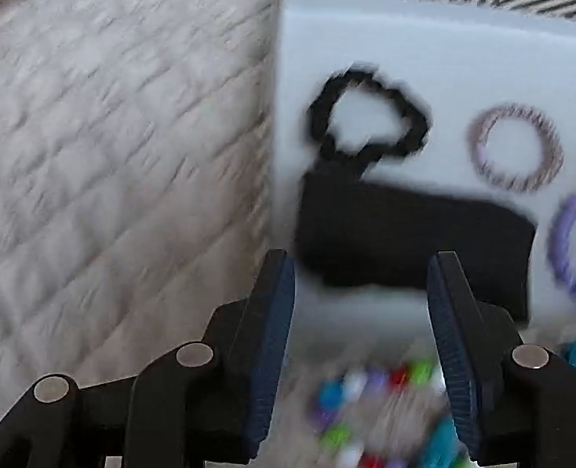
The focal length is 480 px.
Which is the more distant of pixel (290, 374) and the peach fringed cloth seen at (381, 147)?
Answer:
not in this picture
